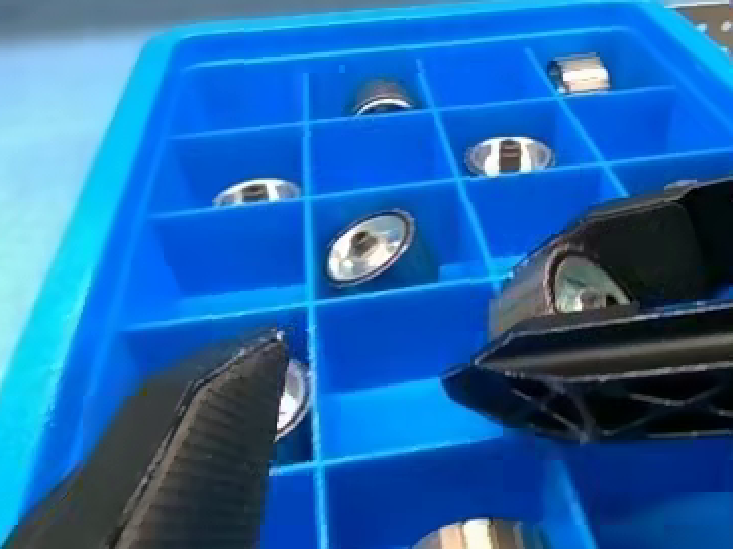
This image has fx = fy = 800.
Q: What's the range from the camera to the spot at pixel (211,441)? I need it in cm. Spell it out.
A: eight centimetres
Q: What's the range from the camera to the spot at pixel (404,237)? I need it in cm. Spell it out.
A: twenty-five centimetres
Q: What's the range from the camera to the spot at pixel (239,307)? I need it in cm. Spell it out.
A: twenty-seven centimetres
